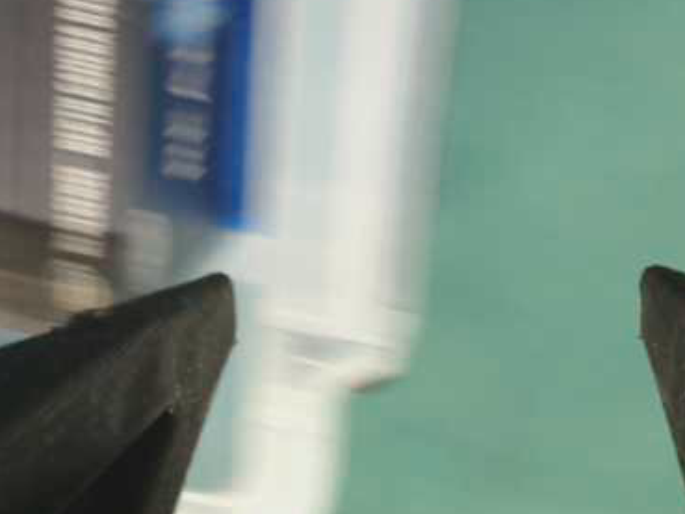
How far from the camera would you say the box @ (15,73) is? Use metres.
Depth: 0.259m.

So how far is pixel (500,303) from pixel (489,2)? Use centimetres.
Close to 9.4cm.

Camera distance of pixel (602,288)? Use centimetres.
Roughly 37.2cm.

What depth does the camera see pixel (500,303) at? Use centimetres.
The camera is 38.0cm from pixel (500,303).

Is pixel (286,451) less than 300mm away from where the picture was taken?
Yes

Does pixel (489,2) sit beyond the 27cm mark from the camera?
Yes

